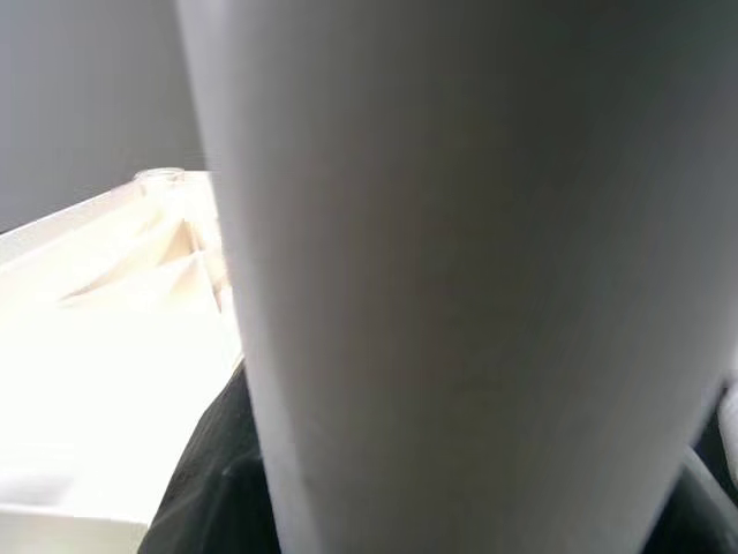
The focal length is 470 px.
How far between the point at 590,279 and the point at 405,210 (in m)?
0.02

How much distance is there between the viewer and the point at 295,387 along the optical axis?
6.0cm

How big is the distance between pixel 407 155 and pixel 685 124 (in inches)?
1.07

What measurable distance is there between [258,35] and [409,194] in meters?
0.02

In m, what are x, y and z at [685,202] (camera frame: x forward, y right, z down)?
(0.049, 0.033, -0.007)

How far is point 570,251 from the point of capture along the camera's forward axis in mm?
47

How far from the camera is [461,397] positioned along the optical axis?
54mm

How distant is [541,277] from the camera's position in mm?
48

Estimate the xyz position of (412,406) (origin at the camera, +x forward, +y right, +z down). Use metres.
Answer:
(0.055, 0.005, 0.016)

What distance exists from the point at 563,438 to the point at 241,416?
41 millimetres

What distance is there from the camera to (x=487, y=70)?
42 millimetres

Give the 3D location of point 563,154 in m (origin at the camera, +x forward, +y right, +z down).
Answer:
(0.044, 0.018, -0.011)

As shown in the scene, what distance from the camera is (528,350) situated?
5.1 cm

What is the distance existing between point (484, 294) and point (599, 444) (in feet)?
0.09

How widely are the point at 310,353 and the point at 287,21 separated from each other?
3.7 centimetres

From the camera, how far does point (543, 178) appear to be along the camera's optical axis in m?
0.04

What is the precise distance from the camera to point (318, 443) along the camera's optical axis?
61 mm

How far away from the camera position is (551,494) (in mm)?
60
